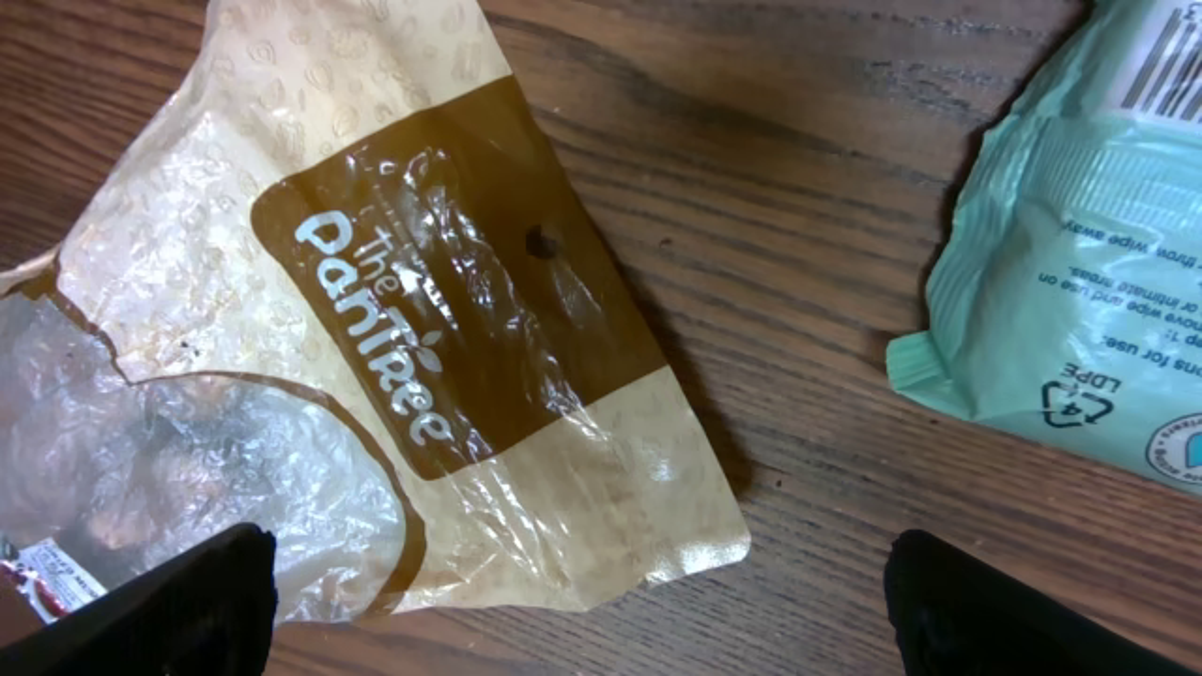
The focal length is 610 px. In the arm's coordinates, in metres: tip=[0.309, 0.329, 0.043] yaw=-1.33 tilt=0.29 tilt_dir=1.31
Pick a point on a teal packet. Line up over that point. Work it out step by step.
Teal packet: at (1054, 357)
Where the gripper would land: (643, 444)
Gap right in the picture ≈ 0.066 m
Gap up in the picture ≈ 0.031 m
Picture right, in the arm's axes = (cos(yaw), sin(yaw)) = (cos(-1.33), sin(-1.33)) = (0.238, -0.971)
Picture up, in the arm's axes = (-sin(yaw), cos(yaw)) = (0.971, 0.238)
Move = gap right * picture right + gap up * picture up = 0.066 * (0.238, -0.971) + 0.031 * (0.971, 0.238) = (0.046, -0.057) m
Target = tip + move = (0.309, 0.329) + (0.046, -0.057) = (0.355, 0.272) m
Length of the move = sqrt(0.046^2 + (-0.057)^2) = 0.073 m
Lined up before the move (within 0.02 m)? 0.073 >= 0.02, so no
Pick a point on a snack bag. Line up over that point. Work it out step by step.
Snack bag: at (331, 353)
Where the gripper would land: (643, 444)
Gap right in the picture ≈ -0.068 m
Gap up in the picture ≈ 0.018 m
Picture right, in the arm's axes = (cos(yaw), sin(yaw)) = (cos(-1.33), sin(-1.33)) = (0.238, -0.971)
Picture up, in the arm's axes = (-sin(yaw), cos(yaw)) = (0.971, 0.238)
Move = gap right * picture right + gap up * picture up = -0.068 * (0.238, -0.971) + 0.018 * (0.971, 0.238) = (0.001, 0.070) m
Target = tip + move = (0.309, 0.329) + (0.001, 0.070) = (0.310, 0.399) m
Length of the move = sqrt(0.001^2 + 0.070^2) = 0.070 m
Lined up before the move (within 0.02 m)? 0.070 >= 0.02, so no
